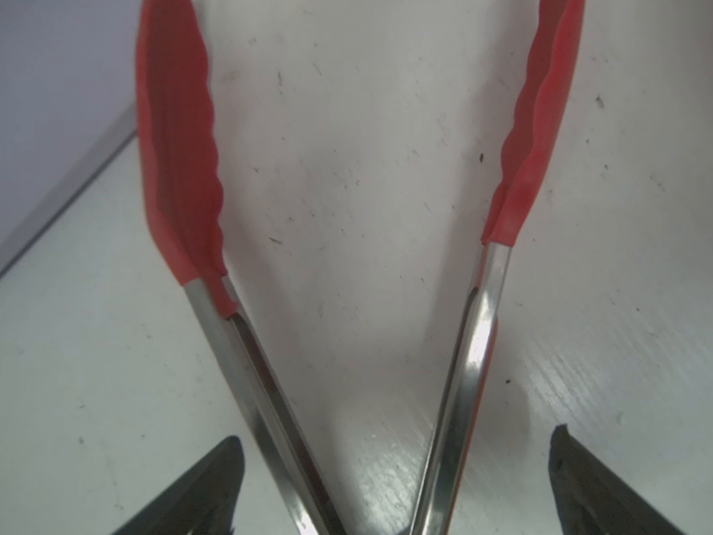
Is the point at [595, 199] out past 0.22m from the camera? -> no
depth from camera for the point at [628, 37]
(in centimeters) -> 10.3cm
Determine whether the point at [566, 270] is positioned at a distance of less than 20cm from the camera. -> yes
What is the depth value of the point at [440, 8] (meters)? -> 0.115m
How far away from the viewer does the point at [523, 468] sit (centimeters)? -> 10.9cm
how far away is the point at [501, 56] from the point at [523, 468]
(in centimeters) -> 14.0cm
